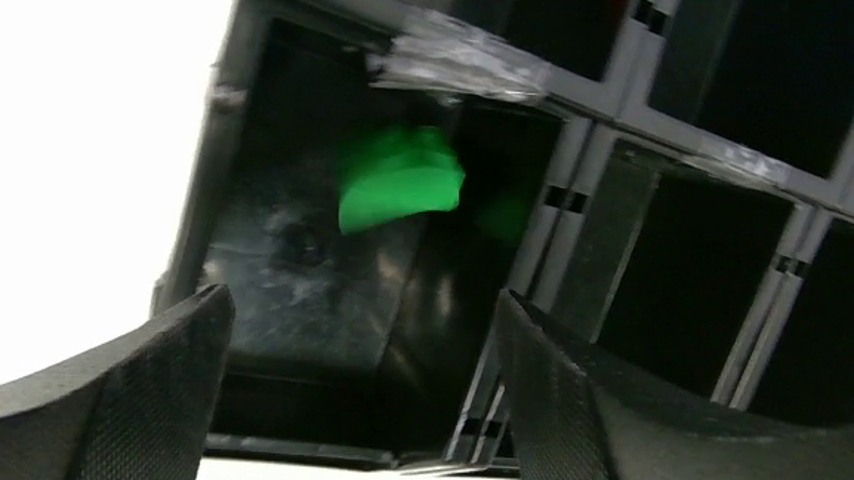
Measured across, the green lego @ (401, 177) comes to 2in.
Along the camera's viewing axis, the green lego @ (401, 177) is 9in out.
